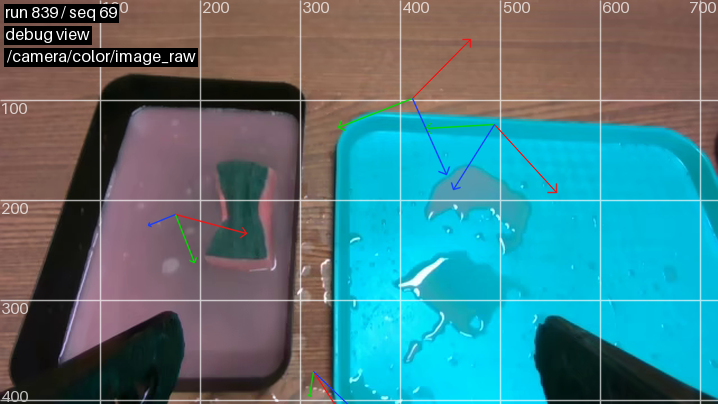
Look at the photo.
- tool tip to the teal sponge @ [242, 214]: 23 centimetres
